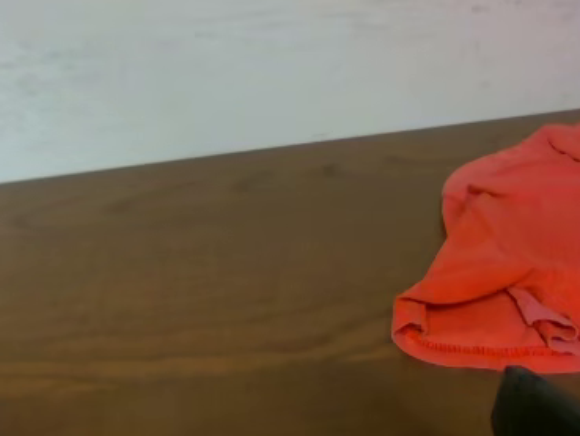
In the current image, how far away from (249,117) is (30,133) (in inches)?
10.26

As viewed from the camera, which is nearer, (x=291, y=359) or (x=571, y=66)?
(x=291, y=359)

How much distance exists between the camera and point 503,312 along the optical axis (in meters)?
0.336

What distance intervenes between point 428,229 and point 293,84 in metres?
0.242

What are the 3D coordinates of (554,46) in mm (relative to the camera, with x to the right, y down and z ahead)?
(292, -190, 595)

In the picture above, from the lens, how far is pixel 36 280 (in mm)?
424

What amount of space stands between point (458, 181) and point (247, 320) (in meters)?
0.244

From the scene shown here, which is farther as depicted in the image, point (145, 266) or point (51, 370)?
point (145, 266)

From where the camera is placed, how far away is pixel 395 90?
601mm

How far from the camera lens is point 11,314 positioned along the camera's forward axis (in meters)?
0.387

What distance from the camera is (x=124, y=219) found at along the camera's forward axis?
0.502 metres

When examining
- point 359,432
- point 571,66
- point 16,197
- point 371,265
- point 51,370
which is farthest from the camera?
point 571,66

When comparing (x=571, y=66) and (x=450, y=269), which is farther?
(x=571, y=66)

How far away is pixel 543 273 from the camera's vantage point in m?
0.350

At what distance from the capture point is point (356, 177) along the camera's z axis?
53.9 centimetres

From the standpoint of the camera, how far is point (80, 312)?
1.255 ft

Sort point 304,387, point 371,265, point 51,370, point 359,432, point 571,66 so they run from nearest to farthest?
point 359,432 < point 304,387 < point 51,370 < point 371,265 < point 571,66

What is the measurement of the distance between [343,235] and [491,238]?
0.116 metres

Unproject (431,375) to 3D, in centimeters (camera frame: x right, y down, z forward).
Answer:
(8.3, 9.4, 31.2)

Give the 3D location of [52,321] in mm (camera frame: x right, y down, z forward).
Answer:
(-183, 80, 376)

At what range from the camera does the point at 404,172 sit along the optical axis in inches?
21.11

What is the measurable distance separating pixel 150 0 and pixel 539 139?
42.5 centimetres

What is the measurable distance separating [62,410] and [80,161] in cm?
37.2
